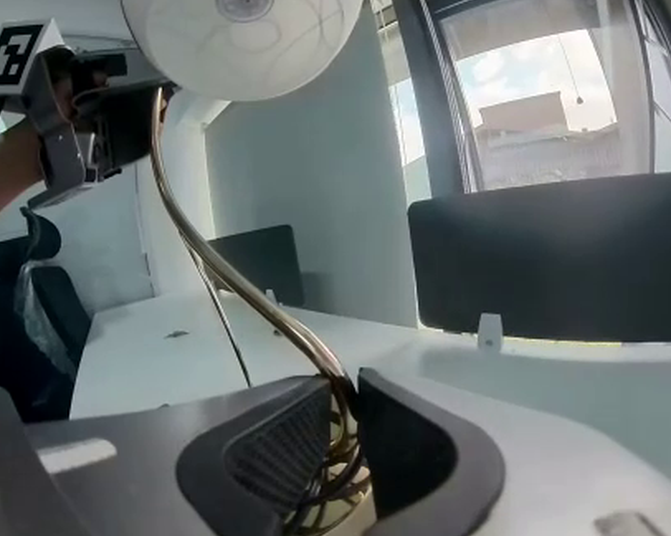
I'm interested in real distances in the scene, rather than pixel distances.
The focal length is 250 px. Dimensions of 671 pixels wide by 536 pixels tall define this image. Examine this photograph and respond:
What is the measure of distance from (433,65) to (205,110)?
1208mm

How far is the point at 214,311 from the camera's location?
2.726ft

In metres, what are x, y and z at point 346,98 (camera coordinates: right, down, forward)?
(0.026, -0.506, 0.651)

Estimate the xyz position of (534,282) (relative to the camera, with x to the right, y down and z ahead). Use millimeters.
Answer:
(283, 25, 295)

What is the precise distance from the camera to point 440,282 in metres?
0.40

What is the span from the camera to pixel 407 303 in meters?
0.67

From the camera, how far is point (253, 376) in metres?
0.42

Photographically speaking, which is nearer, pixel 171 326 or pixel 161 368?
pixel 161 368

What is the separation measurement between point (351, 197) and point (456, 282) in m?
0.44

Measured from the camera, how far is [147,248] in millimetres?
1213

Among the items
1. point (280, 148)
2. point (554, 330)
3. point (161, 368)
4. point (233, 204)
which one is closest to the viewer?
point (554, 330)

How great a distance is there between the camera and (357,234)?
734 mm

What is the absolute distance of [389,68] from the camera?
566 mm

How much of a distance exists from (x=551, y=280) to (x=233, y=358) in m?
0.57

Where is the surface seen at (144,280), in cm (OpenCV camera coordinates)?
(-106.7, 8.4, 123.0)

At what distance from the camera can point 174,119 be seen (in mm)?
1225

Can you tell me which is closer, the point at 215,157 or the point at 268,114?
the point at 268,114

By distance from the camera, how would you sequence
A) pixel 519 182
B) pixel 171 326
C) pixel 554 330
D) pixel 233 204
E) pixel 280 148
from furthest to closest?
pixel 233 204 > pixel 280 148 > pixel 171 326 > pixel 519 182 > pixel 554 330

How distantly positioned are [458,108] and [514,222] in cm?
48.5

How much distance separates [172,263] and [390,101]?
53.62 inches

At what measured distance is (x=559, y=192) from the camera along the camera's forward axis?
0.24 metres

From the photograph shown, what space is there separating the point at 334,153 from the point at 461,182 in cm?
38.9

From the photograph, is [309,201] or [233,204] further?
[233,204]
